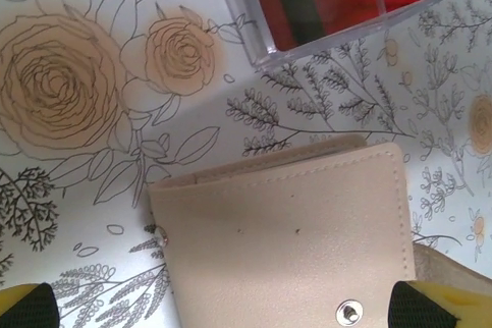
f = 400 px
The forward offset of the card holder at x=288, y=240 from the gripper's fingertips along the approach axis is 1.1 inches.
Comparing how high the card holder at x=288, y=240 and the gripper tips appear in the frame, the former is higher.
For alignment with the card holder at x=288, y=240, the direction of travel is right.
